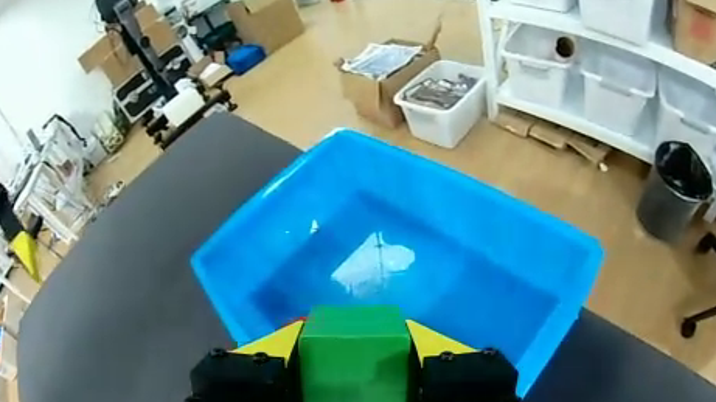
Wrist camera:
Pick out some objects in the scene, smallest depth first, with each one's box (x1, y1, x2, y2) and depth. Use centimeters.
- white plastic storage bin: [579, 43, 657, 135], 82.4 cm
- white plastic storage bin: [502, 25, 576, 107], 98.0 cm
- white plastic storage bin: [394, 61, 486, 149], 131.5 cm
- brown cardboard box: [335, 25, 441, 129], 146.4 cm
- brown cardboard box: [135, 2, 163, 31], 230.2 cm
- brown cardboard box: [143, 19, 180, 54], 248.0 cm
- brown cardboard box: [188, 56, 235, 88], 255.1 cm

